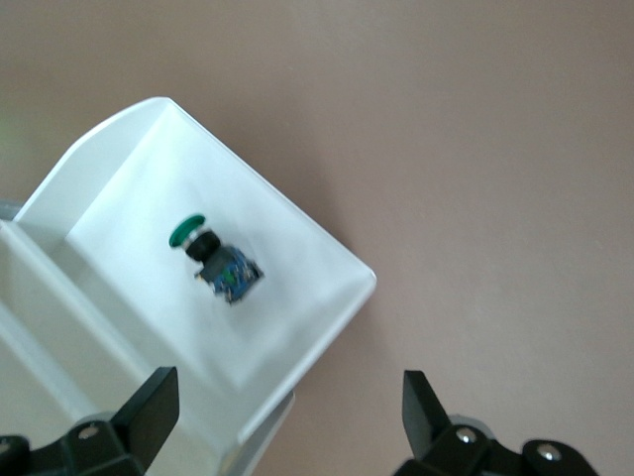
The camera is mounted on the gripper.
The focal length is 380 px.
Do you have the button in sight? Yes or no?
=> Yes.
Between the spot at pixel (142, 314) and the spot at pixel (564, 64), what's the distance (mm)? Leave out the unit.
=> 473
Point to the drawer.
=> (332, 282)
